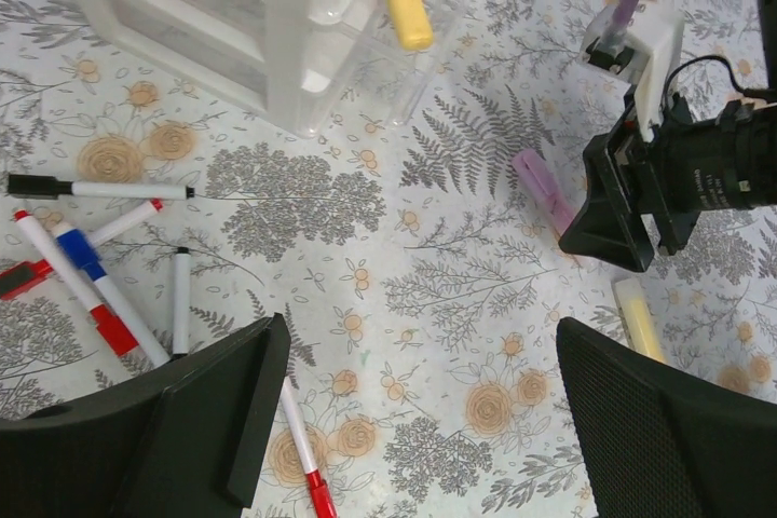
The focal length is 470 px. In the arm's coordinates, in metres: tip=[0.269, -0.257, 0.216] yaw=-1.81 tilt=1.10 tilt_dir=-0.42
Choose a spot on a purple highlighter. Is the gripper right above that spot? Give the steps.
Purple highlighter: at (536, 177)
Spot straight below the gripper: (333, 340)
Error right in the picture ≈ 0.166 m
Error up in the picture ≈ 0.139 m
Picture right, in the arm's axes = (cos(yaw), sin(yaw)) = (cos(-1.81), sin(-1.81)) = (-0.237, -0.972)
Picture up, in the arm's axes = (-sin(yaw), cos(yaw)) = (0.972, -0.237)
Move = error right × picture right + error up × picture up = 0.166 × (-0.237, -0.972) + 0.139 × (0.972, -0.237) = (0.096, -0.194) m
Goal = tip + move = (0.269, -0.257) + (0.096, -0.194) = (0.365, -0.451) m
Distance to move = √(0.096² + (-0.194)²) = 0.216 m
Lined up (within 0.02 m)? 0.216 ≥ 0.02, so no
